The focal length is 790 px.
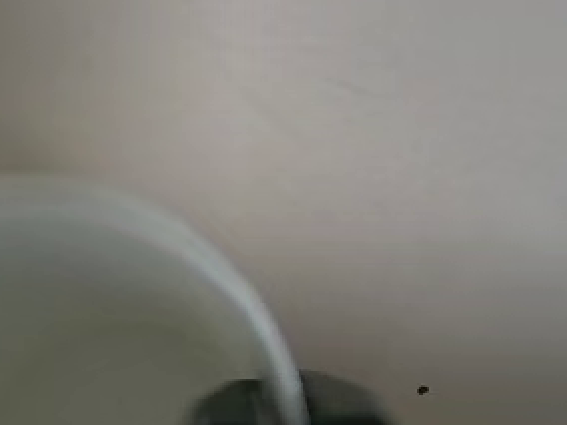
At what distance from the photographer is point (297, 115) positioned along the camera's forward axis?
0.166m

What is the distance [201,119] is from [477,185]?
0.057m

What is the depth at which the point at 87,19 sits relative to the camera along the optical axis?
166 mm

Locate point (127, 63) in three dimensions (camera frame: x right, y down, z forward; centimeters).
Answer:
(-3.3, -3.1, 16.6)

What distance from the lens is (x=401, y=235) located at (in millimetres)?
162

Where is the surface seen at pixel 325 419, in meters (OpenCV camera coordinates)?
(0.004, 0.021, 0.078)

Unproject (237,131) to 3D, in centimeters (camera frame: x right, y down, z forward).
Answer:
(-1.0, -1.6, 16.5)

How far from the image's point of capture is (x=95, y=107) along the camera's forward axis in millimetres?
164

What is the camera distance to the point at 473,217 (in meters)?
0.164

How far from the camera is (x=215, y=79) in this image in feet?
0.545

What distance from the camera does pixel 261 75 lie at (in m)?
0.166

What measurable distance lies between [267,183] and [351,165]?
0.68 inches

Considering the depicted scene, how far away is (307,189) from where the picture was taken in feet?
0.536

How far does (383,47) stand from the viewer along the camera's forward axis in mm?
168
